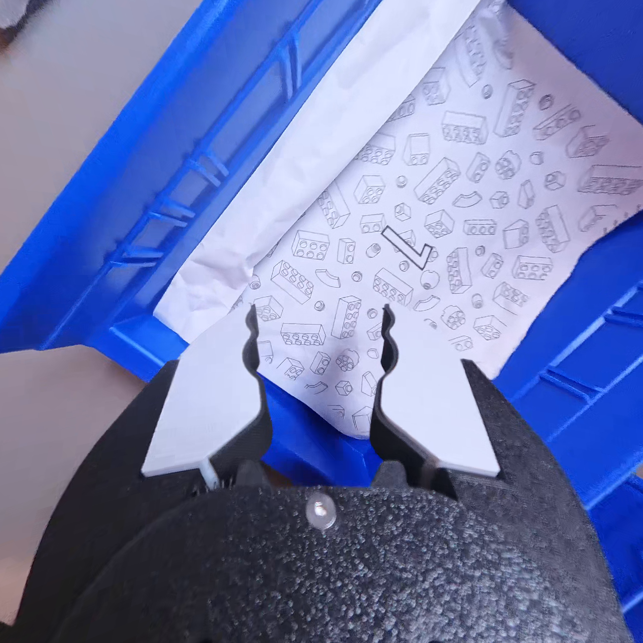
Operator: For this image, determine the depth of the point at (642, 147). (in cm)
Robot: 15.4 centimeters
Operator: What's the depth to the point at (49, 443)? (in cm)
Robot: 19.3 centimeters
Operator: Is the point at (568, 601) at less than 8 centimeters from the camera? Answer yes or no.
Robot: yes
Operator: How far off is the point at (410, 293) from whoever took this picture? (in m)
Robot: 0.186 meters
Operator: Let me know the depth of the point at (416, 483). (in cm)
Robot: 6.8 centimeters
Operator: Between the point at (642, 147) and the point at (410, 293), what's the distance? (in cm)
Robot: 15.0 centimeters
